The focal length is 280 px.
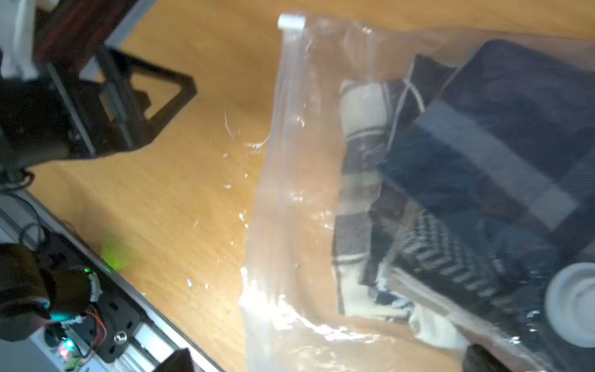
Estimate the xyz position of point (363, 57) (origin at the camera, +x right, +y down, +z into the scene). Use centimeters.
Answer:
(10.3, -18.3, 43.9)

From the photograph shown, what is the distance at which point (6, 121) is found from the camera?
0.199m

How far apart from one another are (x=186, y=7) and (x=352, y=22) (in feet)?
0.961

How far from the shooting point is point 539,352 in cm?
18.6

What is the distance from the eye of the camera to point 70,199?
1.537ft

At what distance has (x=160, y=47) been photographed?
20.24 inches

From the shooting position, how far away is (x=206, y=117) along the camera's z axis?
0.463m

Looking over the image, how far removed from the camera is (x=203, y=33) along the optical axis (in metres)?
0.506

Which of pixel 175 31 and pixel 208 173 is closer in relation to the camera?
pixel 208 173

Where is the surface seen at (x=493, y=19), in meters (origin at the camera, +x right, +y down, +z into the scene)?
(0.294, -0.232, 0.417)

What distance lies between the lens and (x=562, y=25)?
1.296ft

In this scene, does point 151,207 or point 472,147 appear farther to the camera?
point 151,207

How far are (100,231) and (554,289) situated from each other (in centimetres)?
54.5

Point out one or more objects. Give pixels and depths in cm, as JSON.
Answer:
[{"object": "scarf", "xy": [524, 135], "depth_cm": 23.0}, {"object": "round white valve disc", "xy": [587, 309], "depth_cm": 18.1}, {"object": "vacuum bag", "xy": [296, 195], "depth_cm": 40.2}]

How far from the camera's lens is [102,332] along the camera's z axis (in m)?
0.391

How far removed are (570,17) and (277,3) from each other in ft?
1.460

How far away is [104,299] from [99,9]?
475 millimetres

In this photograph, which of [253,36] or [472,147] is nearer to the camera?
[472,147]
